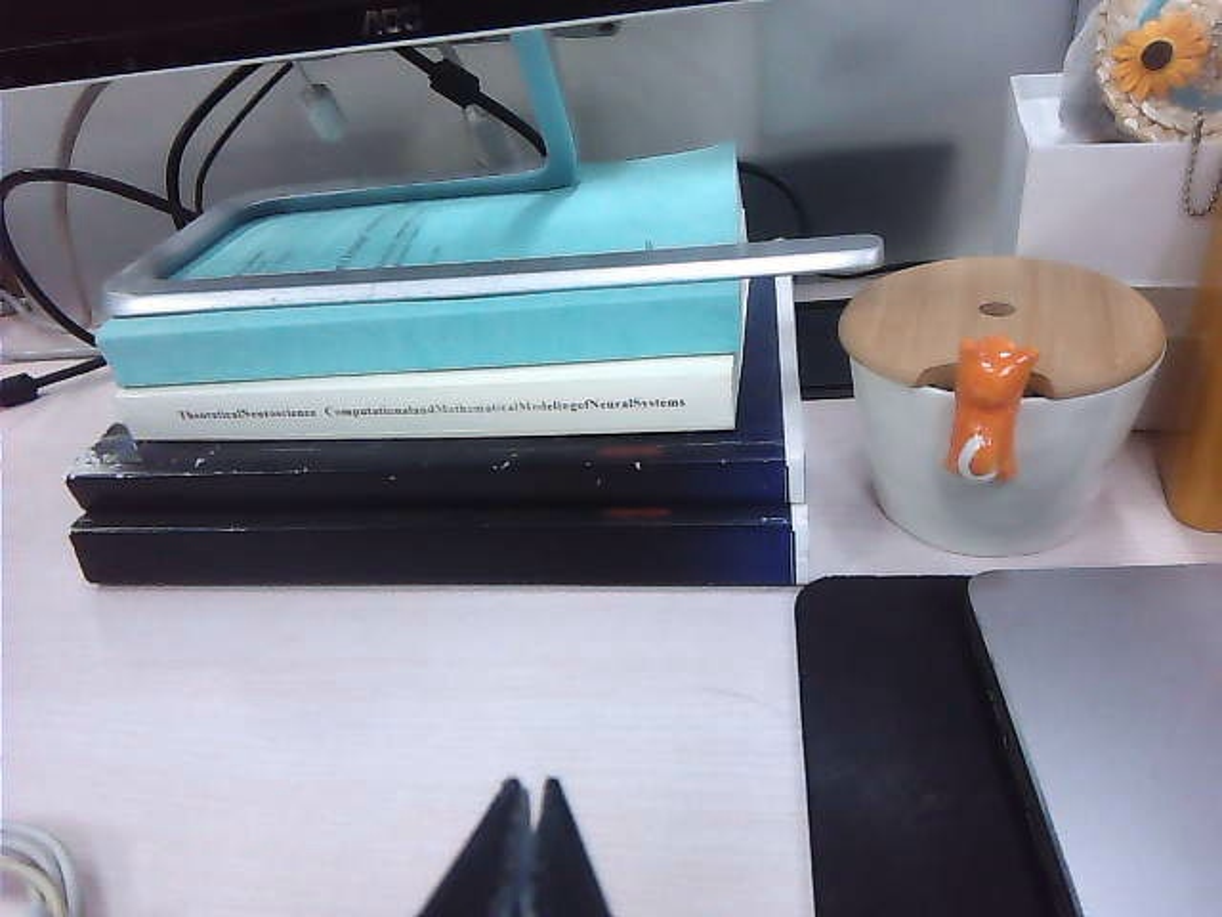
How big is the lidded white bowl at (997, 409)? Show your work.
True size ≈ 11.4 cm
Edges: (1002, 258), (1002, 554)
Size in pixels = 554 − 258 = 296 px
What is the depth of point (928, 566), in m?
0.319
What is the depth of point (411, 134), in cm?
47.8
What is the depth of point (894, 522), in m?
0.341
